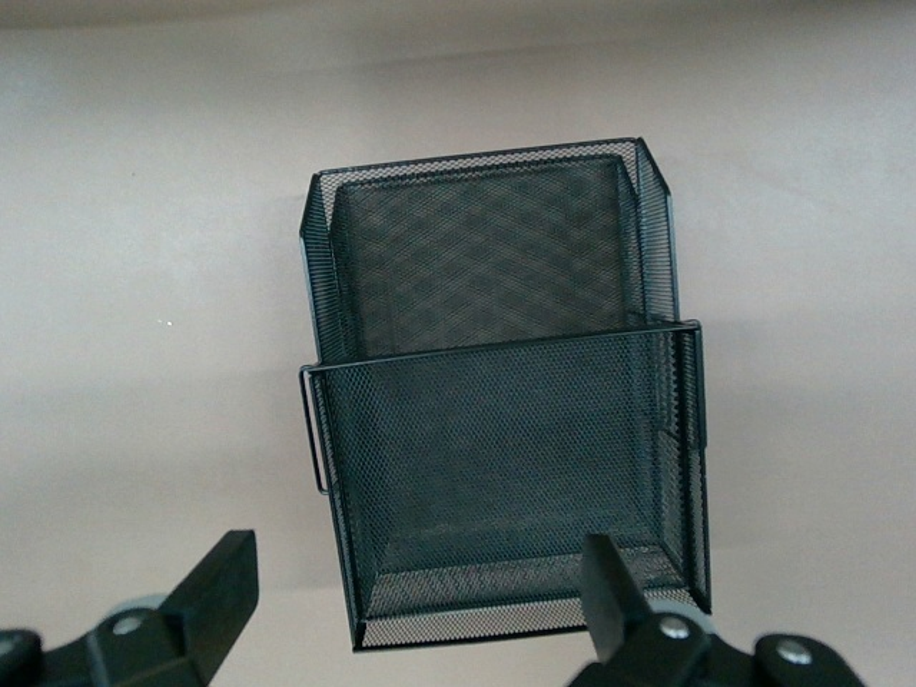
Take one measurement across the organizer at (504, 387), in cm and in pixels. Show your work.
True size ≈ 37.4 cm
Edge pixels: (479, 155), (530, 633)
Apparent size = √((530 - 479)² + (633 - 155)²) = 481 px
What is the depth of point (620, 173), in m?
0.474
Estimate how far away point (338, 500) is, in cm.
38.1
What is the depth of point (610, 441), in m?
0.492
